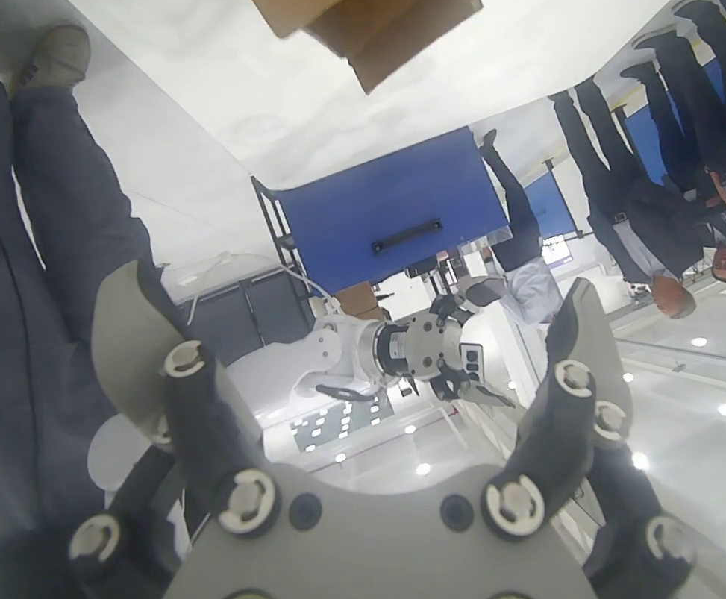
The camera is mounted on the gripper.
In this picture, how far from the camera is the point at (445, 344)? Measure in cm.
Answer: approximately 39.7 cm
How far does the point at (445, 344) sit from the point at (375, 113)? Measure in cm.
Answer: approximately 29.9 cm
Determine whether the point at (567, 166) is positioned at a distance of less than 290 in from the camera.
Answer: yes
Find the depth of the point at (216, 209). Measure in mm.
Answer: approximately 2267 mm
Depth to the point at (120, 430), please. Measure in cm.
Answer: approximately 50.6 cm
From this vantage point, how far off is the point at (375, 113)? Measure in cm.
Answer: approximately 43.5 cm
